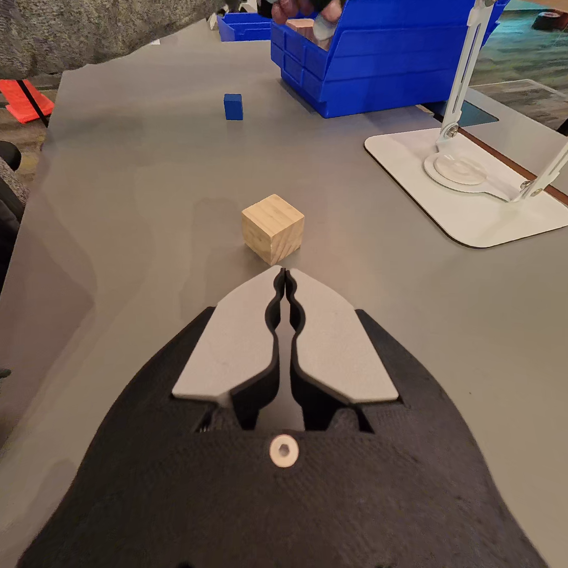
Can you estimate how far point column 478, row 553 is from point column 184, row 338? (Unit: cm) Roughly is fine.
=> 8 centimeters
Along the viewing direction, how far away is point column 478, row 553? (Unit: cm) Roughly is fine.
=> 4 centimeters
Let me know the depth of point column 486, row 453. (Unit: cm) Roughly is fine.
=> 15 centimeters
